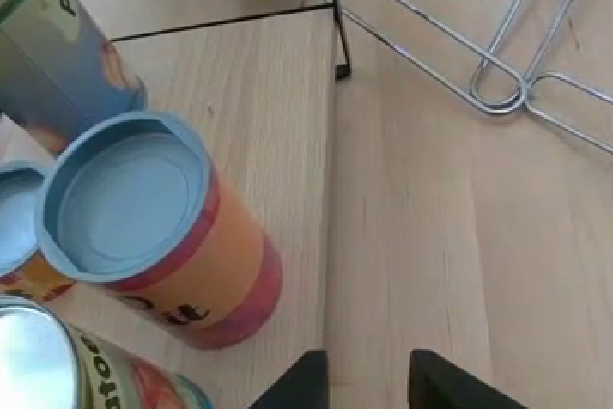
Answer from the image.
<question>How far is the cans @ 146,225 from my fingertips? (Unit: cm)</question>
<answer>11 cm</answer>
